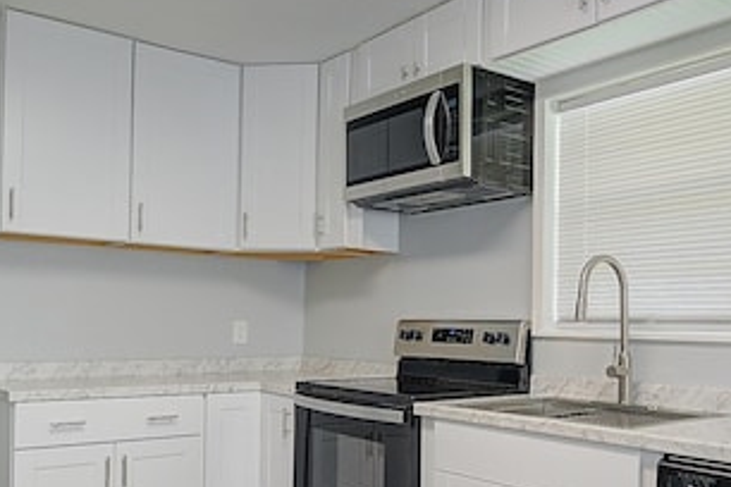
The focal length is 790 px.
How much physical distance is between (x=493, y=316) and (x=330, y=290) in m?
1.18

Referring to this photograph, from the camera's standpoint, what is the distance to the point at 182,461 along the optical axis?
3152mm

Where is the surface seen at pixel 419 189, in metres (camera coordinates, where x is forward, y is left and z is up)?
(3.01, -0.20, 0.20)

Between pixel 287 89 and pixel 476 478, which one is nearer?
pixel 476 478

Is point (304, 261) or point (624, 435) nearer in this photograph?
point (624, 435)

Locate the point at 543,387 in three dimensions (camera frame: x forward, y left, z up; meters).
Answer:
(2.84, -0.65, -0.53)

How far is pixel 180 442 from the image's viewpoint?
3.15m

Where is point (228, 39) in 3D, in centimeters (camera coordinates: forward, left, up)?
(354, 60, 88)

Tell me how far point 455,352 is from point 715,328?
106 centimetres

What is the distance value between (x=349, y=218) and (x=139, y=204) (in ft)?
3.03

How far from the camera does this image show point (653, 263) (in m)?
2.62

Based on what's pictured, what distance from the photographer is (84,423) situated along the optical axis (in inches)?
115

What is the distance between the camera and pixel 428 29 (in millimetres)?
3118

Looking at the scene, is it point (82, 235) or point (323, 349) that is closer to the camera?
point (82, 235)

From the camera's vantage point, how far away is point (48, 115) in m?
3.30

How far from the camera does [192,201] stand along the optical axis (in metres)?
3.65

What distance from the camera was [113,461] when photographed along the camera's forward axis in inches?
117

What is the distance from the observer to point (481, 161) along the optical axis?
111 inches

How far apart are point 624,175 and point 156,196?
1.99 metres

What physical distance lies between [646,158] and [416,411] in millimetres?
1141

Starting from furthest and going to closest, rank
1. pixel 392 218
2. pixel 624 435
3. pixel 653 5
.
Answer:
pixel 392 218 > pixel 653 5 > pixel 624 435

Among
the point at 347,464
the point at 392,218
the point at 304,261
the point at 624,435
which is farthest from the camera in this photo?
the point at 304,261

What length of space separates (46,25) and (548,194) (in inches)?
83.4
